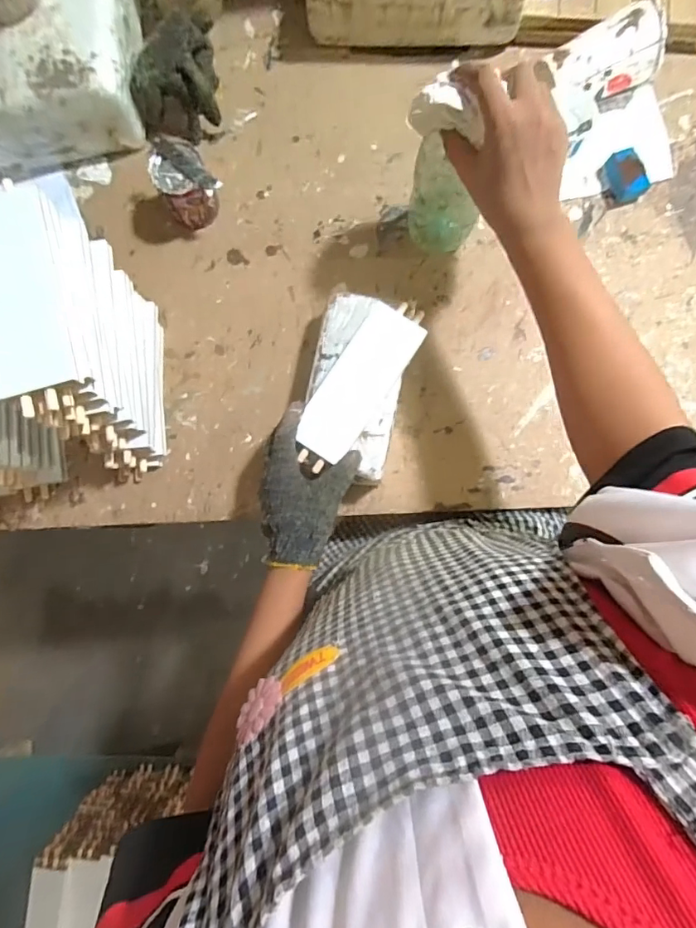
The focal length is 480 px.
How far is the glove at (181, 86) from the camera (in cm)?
58.3
